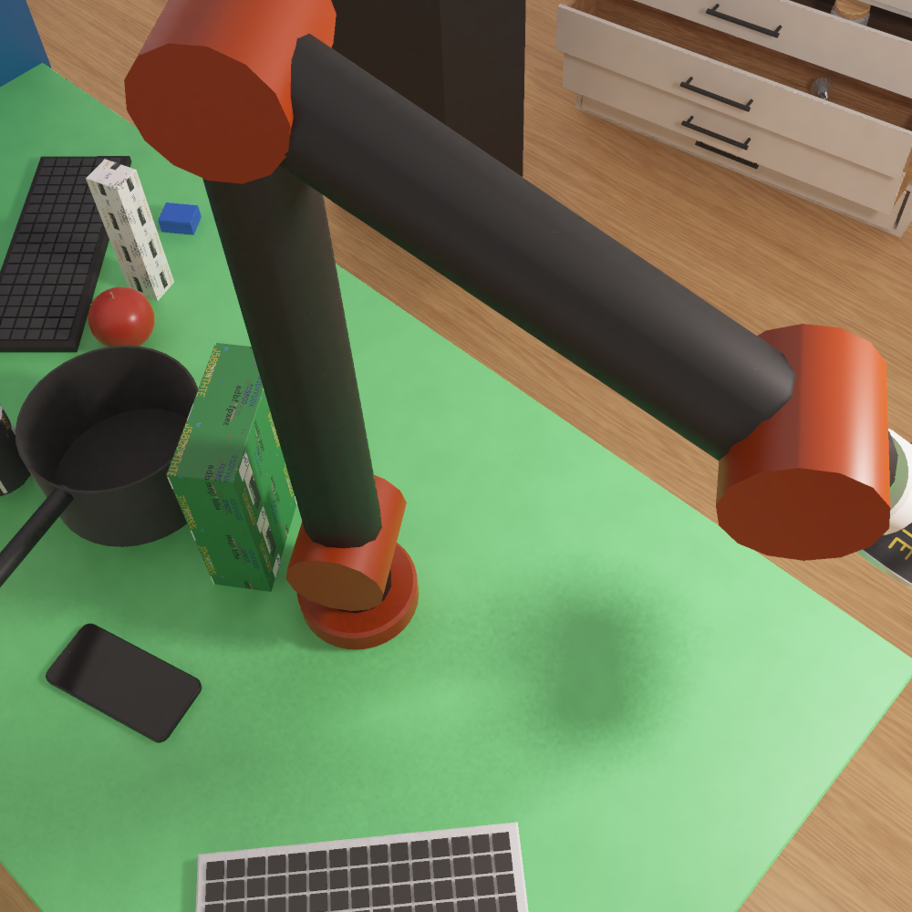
1. I want to know how far point [788, 188] is from the block at [180, 218]. Give it in m. A rough figure will do. Tell me briefly.
Looks like 1.8 meters.
2. depth from camera for the keyboard at [53, 259]
Give it in m. A rough figure will do. Tell me briefly.
I'd estimate 1.5 meters.
3. Camera-to-box at [130, 228] range? Give it in m. A rough figure will do. Tell me briefly.
The camera is 1.4 meters from the box at [130, 228].
4. please estimate depth for the block at [180, 218]
Give it in m. A rough figure will do. Tell me briefly.
I'd estimate 1.5 meters.
5. Any idea how far point [25, 574] is from the box at [130, 228]? Give it in m. A rough figure will do. Tell me briefly.
Around 0.4 meters, point to point.
6. Less than 2.8 meters from the camera: is that where the pot at [104, 446] is? Reply YES or NO.
YES
